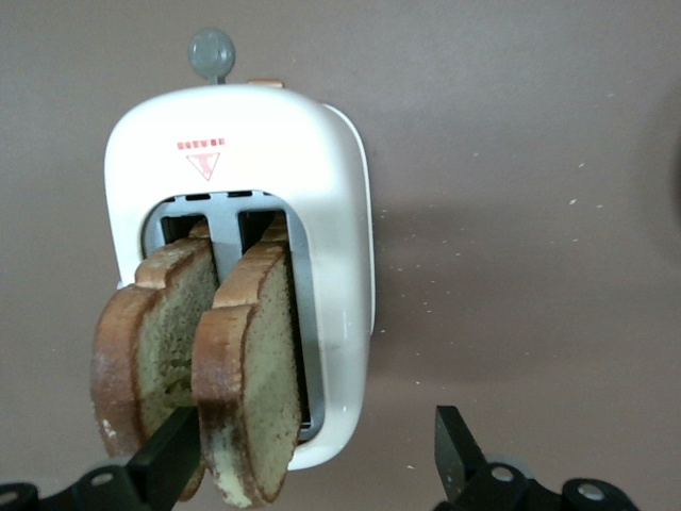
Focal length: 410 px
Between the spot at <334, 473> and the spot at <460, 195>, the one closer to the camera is the spot at <460, 195>.
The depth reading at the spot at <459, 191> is 35.1 centimetres.
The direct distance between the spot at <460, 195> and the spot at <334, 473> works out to 31.7 centimetres.
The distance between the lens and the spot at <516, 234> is 35.7 centimetres.
